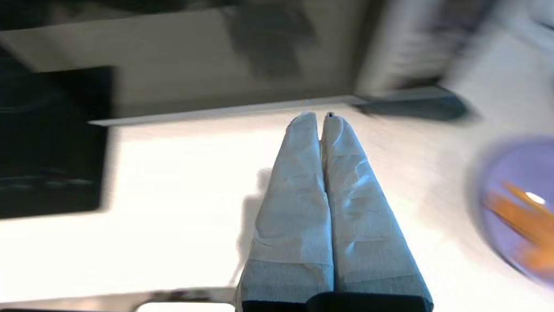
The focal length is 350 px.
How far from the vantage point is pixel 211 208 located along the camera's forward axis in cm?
45.8

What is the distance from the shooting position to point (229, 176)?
471mm

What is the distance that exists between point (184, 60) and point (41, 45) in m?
0.126

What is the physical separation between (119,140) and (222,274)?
0.783ft

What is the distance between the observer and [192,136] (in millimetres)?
494

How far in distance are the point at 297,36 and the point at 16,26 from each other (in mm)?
243

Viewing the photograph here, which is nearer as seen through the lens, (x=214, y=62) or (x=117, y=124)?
(x=214, y=62)

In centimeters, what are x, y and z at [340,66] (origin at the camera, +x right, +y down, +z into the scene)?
(7.0, -10.1, 38.6)

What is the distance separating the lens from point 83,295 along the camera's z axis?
1.406 ft

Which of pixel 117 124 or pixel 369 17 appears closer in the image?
pixel 369 17

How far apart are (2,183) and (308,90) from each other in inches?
17.21

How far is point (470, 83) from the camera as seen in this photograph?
0.502 m

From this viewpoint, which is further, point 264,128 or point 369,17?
point 264,128

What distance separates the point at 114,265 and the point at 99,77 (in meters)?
0.231

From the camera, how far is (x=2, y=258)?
0.450m

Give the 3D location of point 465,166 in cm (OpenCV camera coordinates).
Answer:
(25.4, 1.3, 46.3)

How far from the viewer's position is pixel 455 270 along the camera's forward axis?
0.423m

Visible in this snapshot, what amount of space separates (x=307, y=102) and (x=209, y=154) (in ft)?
0.497

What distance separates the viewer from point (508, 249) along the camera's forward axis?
0.419 meters

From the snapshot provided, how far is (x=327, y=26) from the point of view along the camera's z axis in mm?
321

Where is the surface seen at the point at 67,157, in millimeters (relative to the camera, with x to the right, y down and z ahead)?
(-292, 2, 490)
